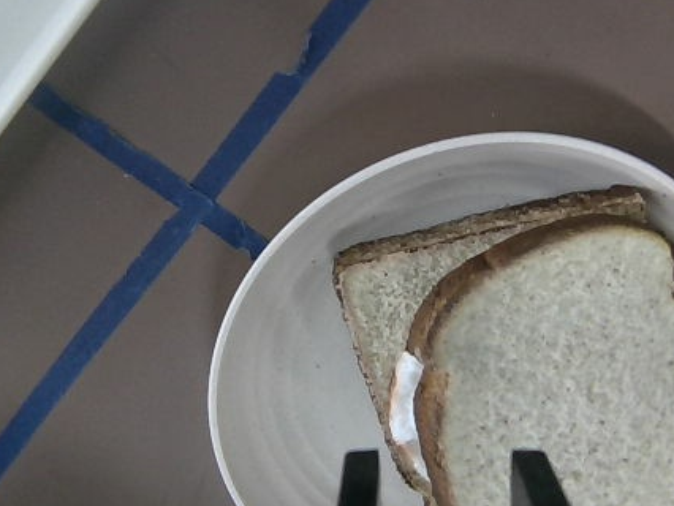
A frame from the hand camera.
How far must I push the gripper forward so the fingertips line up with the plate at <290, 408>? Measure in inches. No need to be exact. 5
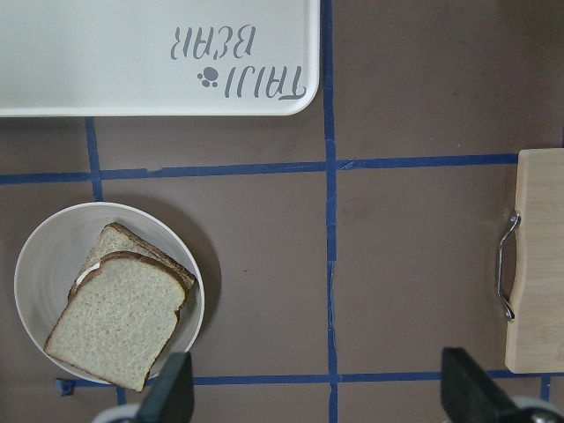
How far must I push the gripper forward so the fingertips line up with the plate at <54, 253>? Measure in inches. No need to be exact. 11
